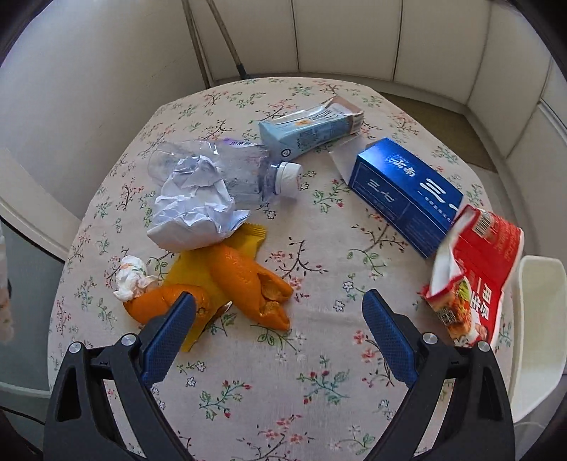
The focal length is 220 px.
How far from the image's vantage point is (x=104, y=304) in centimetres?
18.5

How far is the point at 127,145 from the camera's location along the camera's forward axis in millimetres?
454

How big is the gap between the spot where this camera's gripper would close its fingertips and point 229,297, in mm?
57

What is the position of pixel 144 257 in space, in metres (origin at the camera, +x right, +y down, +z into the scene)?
(-0.146, 0.025, 0.204)

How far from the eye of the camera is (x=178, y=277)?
0.184 m

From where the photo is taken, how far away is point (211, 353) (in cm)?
15.7

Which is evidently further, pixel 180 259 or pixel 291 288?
pixel 180 259

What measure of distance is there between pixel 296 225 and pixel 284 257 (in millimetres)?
32

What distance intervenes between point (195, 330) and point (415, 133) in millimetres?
376

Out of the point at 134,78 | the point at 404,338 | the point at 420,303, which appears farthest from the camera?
the point at 134,78

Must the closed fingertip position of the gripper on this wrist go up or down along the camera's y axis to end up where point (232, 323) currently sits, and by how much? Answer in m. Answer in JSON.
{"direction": "down", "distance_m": 0.037}

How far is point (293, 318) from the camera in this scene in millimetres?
164

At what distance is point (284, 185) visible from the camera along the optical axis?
18.5 centimetres

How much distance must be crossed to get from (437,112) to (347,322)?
1036 mm

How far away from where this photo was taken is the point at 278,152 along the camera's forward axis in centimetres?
20.9

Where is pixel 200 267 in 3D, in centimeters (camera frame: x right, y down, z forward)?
(-6.9, 2.8, 18.0)

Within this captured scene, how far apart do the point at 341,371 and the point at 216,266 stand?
5.05 inches

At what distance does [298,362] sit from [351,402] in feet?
0.187

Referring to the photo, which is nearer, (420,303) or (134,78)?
(420,303)

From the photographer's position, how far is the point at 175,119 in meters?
0.318

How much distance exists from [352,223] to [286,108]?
0.654ft

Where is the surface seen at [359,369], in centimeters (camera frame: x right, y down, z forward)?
(6.2, 10.5, 13.8)

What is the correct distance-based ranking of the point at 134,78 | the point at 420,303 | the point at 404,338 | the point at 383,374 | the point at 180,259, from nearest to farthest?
1. the point at 404,338
2. the point at 383,374
3. the point at 420,303
4. the point at 180,259
5. the point at 134,78

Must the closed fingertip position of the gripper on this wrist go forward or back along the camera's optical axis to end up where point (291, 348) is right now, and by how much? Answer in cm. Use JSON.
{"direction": "forward", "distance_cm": 2.4}

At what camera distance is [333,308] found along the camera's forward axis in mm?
163

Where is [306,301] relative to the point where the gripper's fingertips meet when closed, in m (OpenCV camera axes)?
(0.021, 0.017, 0.039)

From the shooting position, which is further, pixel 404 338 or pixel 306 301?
pixel 306 301
